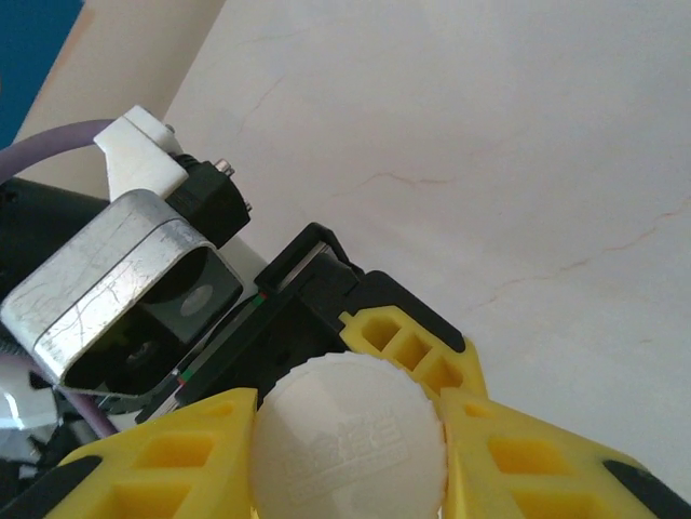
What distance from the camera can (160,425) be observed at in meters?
0.074

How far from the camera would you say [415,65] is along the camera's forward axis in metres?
0.411

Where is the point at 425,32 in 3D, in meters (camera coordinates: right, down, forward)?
(0.081, -0.223, 0.415)

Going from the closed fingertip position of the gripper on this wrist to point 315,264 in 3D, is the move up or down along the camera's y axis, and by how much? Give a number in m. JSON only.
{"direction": "up", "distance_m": 0.032}

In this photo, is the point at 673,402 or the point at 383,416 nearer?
the point at 383,416

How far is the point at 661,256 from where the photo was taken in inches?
10.46

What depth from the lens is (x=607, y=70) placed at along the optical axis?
0.314 meters

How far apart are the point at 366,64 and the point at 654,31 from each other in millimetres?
249

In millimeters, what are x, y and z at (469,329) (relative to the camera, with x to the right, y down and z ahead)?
(94, 52, 316)

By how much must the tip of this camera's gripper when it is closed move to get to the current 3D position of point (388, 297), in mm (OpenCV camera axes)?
(13, -21, 41)

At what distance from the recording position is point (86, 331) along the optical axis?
0.274ft

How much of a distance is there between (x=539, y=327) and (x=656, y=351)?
2.63 inches

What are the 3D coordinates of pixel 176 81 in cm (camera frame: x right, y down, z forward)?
(-27.8, -29.6, 70.1)

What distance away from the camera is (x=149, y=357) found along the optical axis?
10.8cm

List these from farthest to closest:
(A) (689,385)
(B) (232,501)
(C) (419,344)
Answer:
(A) (689,385) > (C) (419,344) > (B) (232,501)

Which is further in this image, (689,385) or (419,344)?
(689,385)

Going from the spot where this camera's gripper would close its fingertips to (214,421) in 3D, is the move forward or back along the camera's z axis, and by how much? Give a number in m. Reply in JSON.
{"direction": "back", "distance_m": 0.018}

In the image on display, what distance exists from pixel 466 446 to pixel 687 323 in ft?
0.850

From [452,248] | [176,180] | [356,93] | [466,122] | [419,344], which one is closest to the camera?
[176,180]

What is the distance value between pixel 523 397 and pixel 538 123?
20.7 cm

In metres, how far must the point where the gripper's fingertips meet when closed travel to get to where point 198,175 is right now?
0.069

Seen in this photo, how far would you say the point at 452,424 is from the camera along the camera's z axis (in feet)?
0.247

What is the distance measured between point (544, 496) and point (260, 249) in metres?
0.413

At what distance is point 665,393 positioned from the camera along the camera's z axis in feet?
0.808

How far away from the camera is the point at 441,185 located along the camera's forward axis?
0.361 m

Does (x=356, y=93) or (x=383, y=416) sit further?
(x=356, y=93)
